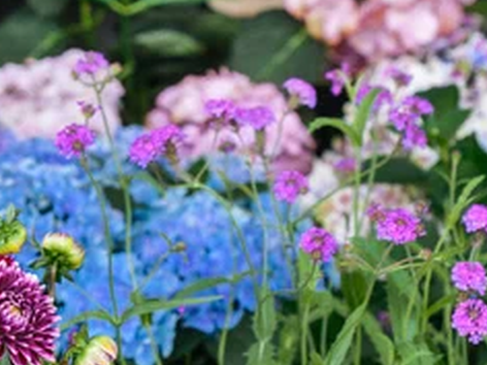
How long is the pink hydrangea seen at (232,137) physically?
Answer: around 0.15 m
